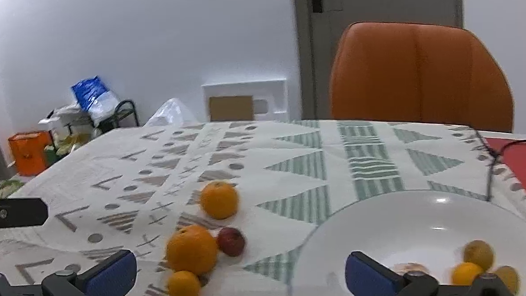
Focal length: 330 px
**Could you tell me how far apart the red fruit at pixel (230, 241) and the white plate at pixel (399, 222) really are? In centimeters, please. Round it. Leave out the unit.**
14

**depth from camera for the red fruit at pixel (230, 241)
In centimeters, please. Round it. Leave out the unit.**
27

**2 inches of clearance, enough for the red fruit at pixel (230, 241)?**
yes

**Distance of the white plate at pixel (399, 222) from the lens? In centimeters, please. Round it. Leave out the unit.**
24

